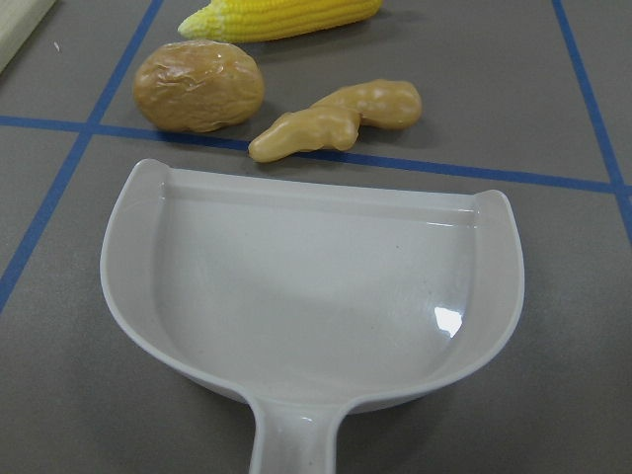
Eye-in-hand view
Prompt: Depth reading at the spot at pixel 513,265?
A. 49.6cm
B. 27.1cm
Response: B.

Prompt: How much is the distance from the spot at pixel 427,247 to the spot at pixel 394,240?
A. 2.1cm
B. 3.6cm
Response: A.

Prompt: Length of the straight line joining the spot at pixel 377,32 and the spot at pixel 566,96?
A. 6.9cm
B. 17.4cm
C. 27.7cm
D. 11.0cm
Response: B.

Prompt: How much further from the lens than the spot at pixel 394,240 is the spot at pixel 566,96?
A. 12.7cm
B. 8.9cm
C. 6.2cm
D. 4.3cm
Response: B.

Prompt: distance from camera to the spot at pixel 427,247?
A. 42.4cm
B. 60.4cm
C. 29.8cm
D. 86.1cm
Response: C.

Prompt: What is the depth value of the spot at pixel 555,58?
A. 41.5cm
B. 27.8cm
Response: A.

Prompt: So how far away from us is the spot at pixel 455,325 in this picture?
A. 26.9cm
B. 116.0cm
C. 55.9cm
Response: A.

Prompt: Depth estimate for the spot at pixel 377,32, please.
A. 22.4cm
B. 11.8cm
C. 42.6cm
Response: C.

